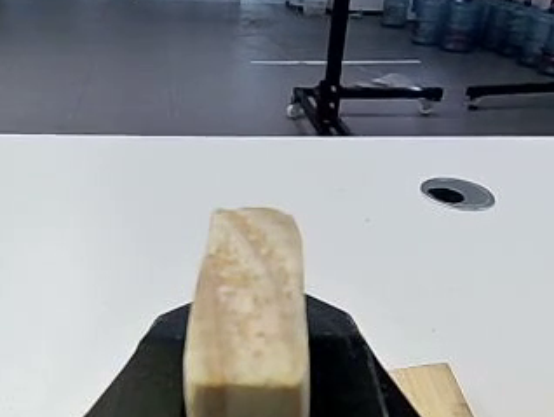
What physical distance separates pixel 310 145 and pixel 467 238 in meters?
0.19

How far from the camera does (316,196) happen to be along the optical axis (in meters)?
0.42

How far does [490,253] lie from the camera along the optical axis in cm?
36.4

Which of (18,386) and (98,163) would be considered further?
(98,163)

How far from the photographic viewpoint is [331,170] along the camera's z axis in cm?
46.8

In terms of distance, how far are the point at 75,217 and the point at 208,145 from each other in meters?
0.16

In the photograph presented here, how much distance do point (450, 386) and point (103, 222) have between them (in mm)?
252

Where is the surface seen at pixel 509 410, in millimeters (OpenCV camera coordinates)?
(109, 95, 242)

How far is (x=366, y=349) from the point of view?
7.2 centimetres

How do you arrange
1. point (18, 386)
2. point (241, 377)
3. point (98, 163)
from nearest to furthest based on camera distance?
1. point (241, 377)
2. point (18, 386)
3. point (98, 163)

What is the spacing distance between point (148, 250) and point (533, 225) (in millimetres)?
285

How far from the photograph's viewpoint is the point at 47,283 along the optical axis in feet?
0.99

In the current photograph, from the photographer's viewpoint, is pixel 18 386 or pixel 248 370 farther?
pixel 18 386

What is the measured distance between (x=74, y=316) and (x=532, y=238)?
1.039 feet

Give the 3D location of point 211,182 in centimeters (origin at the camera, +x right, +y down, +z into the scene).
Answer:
(-5.3, -2.0, 43.2)

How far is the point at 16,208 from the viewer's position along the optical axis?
376mm

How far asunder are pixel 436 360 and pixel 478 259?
0.11 m

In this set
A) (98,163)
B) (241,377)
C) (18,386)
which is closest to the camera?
(241,377)

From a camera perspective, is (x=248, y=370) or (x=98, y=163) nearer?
(x=248, y=370)

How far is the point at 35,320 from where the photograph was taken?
27.4cm

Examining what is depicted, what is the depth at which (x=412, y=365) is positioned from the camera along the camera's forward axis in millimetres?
264

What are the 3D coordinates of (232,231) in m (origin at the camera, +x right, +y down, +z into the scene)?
(-0.007, 0.003, 0.078)

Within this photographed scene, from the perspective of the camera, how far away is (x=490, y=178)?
0.47 metres
